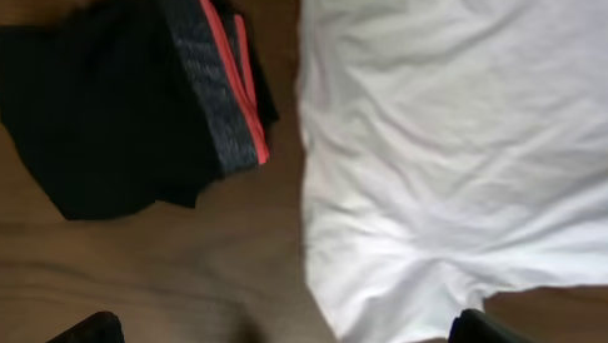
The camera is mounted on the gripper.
### Which is nearer to the camera, would you say: the surface at column 322, row 317 or the surface at column 91, row 145?
The surface at column 91, row 145 sits closer.

### Which is nearer to the camera, would you say: the surface at column 228, row 84 or the surface at column 524, row 71?
The surface at column 228, row 84 sits closer.

### Which is nearer to the camera, would you say: the surface at column 152, row 128 or the surface at column 338, row 115?
The surface at column 152, row 128 sits closer.

### Depth of the surface at column 178, row 313 from the viewer? A rough figure will do.
It's about 426 millimeters away.

### What's the 3D distance the surface at column 322, row 317 to the surface at column 178, row 313? A rough figure will do.
Looks like 156 millimeters.

